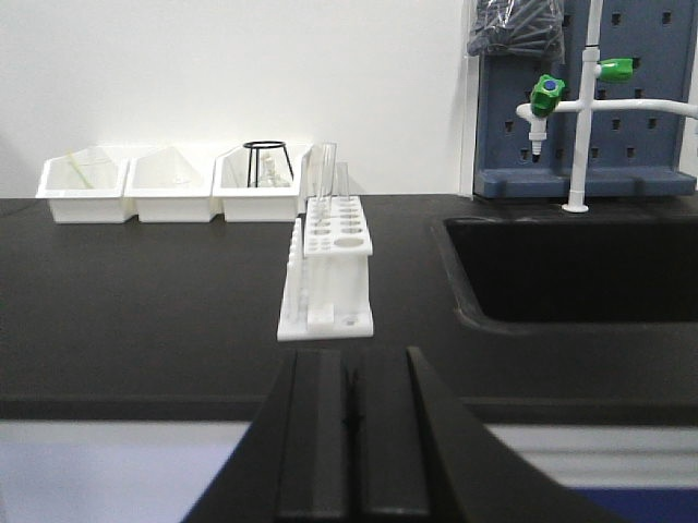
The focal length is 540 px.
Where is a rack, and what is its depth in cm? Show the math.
Location: (328, 274)
Edge pixels: (287, 265), (368, 265)
Span in pixels = 368 - 287 = 81 px
Actual span ≈ 8.5 cm
Depth = focal length * actual span / span in pixels = 540 * 8.5 / 81 = 56.7 cm
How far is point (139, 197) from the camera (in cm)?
97.2
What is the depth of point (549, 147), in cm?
109.8
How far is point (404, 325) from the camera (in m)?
0.59
